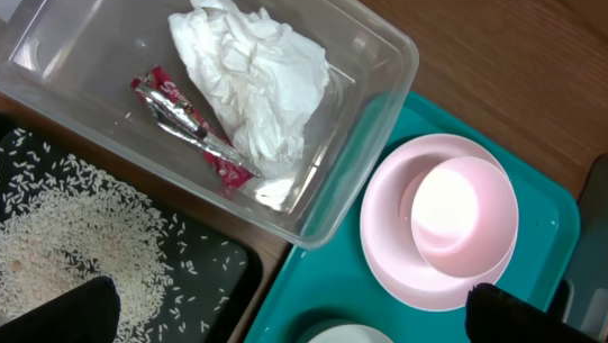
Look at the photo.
the surface at x=128, y=189 depth value: 33.3 cm
the surface at x=387, y=135 depth value: 28.4 cm
the surface at x=11, y=264 depth value: 31.1 cm
the surface at x=477, y=314 depth value: 9.3 cm
